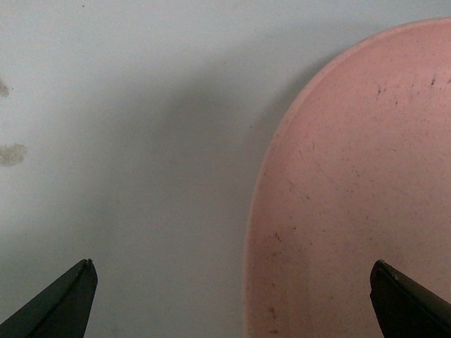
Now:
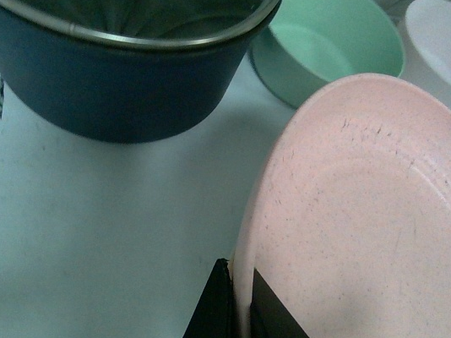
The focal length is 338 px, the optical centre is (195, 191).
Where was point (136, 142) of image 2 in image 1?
out of view
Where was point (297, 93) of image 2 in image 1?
out of view
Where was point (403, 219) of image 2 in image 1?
out of view
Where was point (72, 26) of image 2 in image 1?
out of view
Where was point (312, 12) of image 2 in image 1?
out of view
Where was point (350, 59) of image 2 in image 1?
out of view
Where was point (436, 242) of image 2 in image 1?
out of view
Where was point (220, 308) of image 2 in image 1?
on the gripper
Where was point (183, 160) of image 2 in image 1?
out of view
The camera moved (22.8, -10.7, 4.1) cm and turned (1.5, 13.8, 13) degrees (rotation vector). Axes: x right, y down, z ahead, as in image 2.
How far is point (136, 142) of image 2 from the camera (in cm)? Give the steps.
In image 1: out of view, so can't triangulate
Estimated depth ≈ 21.4 cm
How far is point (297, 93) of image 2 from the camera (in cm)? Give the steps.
In image 1: out of view, so can't triangulate
Estimated depth ≈ 24.9 cm
